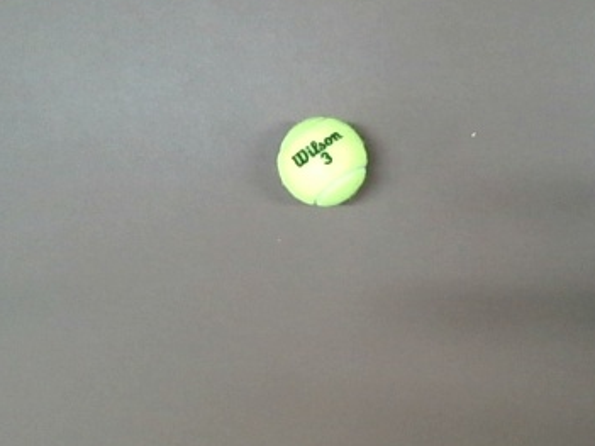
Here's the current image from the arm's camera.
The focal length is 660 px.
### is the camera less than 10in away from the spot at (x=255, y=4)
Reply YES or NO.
NO.

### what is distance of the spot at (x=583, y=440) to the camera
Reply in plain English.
The z-distance from the camera to the spot at (x=583, y=440) is 21.6in.

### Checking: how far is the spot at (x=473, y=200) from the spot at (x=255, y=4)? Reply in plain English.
The estimated distance from the spot at (x=255, y=4) to the spot at (x=473, y=200) is 9.4in.

